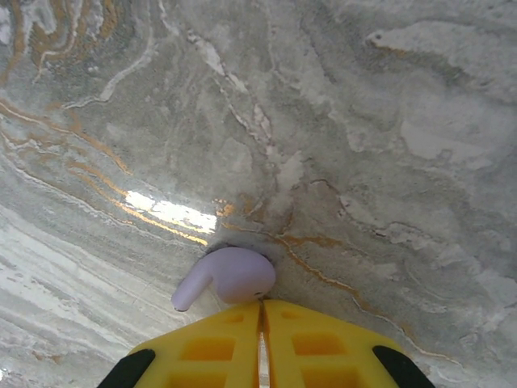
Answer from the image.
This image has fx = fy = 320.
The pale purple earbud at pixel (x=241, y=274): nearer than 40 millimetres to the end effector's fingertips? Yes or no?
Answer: Yes
